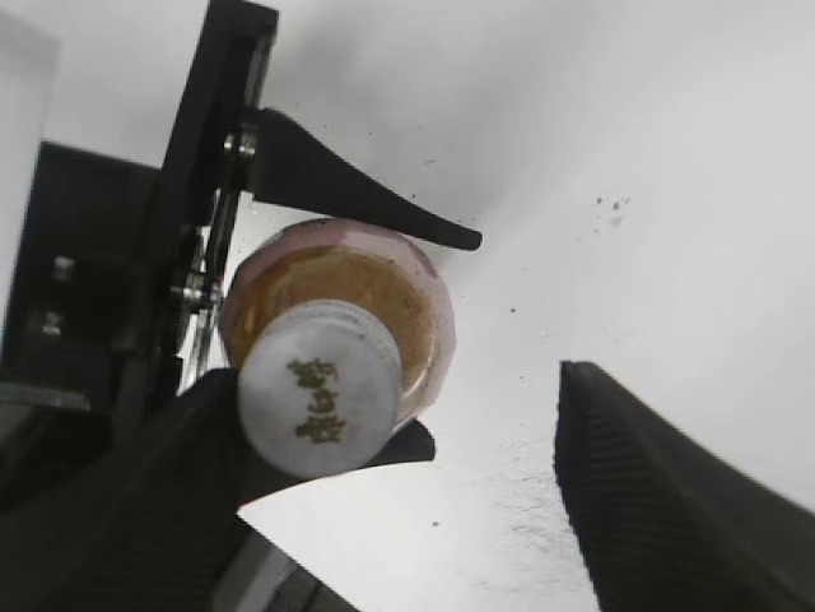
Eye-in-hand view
With the gripper as reference, the white-grey cap located at (x=320, y=403) sits to the left.
The z-distance from the camera to the white-grey cap located at (x=320, y=403) is 12 cm.
